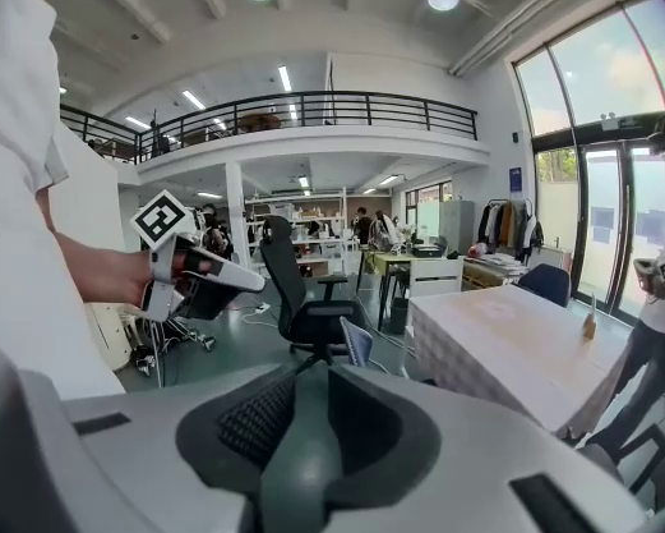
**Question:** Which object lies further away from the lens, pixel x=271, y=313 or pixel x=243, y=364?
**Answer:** pixel x=271, y=313

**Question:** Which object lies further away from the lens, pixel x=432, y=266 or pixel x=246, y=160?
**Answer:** pixel x=246, y=160

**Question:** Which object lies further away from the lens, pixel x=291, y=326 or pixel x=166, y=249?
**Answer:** pixel x=291, y=326

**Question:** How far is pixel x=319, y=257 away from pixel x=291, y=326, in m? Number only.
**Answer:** 2.78

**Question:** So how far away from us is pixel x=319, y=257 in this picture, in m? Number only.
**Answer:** 3.87

